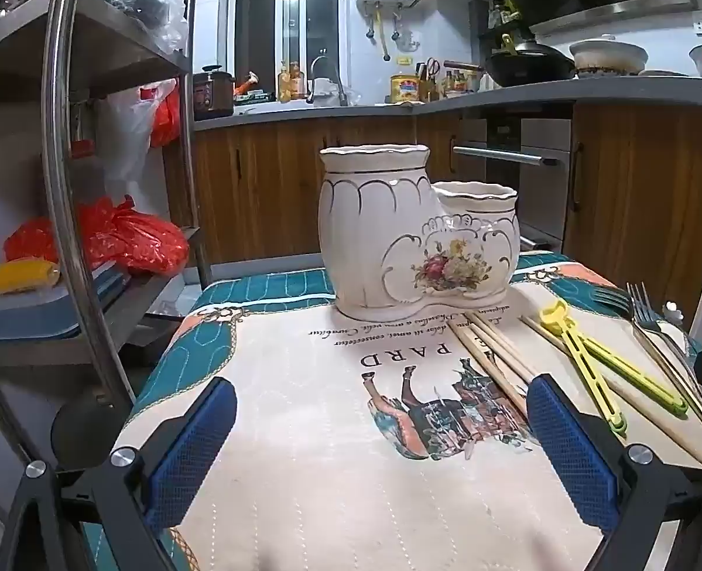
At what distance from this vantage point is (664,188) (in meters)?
0.414

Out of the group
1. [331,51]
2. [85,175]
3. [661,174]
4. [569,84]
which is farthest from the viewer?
[331,51]

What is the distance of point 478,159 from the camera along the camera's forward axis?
1.060 m

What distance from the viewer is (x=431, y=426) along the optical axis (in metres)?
0.175

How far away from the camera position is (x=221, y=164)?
1.506m

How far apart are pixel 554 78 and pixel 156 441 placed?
1377 millimetres

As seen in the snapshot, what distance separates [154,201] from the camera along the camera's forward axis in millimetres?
1373

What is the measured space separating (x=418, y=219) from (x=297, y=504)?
19.9 centimetres

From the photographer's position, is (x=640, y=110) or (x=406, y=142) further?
(x=406, y=142)

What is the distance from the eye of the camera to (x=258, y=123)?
1.464 metres

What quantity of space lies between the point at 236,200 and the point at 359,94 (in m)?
1.004

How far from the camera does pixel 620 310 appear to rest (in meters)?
0.266

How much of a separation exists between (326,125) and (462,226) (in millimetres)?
1438

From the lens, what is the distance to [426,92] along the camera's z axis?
1.797 m

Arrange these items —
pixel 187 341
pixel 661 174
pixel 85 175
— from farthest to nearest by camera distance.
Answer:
pixel 85 175 → pixel 661 174 → pixel 187 341

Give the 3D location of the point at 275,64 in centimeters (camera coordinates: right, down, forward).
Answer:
(-49.9, -137.5, 192.5)

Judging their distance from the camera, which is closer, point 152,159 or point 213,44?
point 152,159

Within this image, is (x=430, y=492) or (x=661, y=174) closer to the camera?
(x=430, y=492)

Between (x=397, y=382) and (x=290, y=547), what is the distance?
12.1cm

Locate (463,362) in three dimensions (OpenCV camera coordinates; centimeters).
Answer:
(7.4, 5.1, 22.6)

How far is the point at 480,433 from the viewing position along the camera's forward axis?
6.49 inches

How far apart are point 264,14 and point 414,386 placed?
2.448 m

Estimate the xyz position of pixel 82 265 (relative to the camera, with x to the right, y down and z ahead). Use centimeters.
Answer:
(-30.7, -2.1, 32.7)
